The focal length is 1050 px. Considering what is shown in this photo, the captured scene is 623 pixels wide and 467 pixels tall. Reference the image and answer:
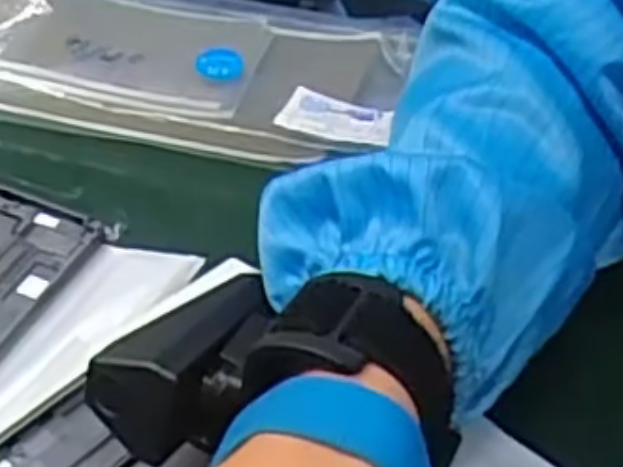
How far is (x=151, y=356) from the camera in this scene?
306mm

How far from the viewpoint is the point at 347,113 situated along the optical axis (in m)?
0.534

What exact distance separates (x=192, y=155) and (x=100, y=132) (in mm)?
52

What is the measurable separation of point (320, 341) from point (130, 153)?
0.940ft

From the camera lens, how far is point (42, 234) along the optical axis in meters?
0.490

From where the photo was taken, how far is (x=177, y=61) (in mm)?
560

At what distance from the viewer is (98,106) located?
552mm

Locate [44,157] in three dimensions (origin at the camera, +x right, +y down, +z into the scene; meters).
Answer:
(-0.144, -0.041, 0.553)

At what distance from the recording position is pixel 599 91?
0.370 meters

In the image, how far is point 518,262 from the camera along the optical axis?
0.323 metres

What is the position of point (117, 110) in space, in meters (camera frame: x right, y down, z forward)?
(-0.104, -0.066, 0.551)

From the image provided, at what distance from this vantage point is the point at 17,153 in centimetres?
55.6

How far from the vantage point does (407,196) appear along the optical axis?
314 millimetres

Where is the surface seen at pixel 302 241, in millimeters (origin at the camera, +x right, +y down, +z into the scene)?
(-3, 2, 334)

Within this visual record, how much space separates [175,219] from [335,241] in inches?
9.36

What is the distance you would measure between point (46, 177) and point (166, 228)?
0.071 metres
